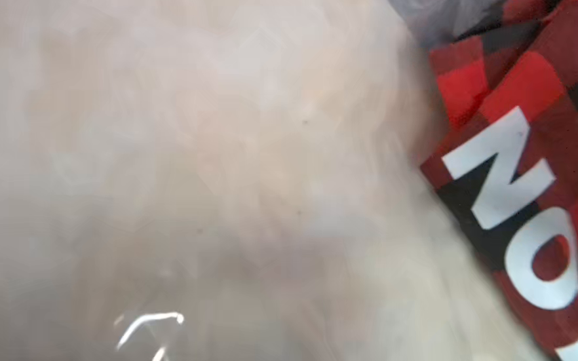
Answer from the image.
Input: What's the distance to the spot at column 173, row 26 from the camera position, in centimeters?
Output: 13.8 cm
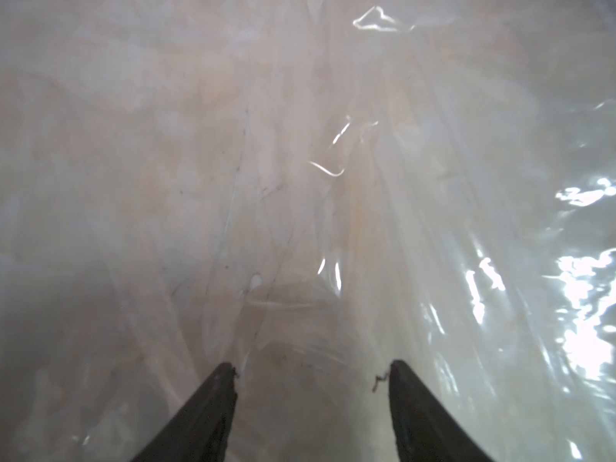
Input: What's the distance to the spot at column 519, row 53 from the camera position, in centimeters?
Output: 17.2 cm
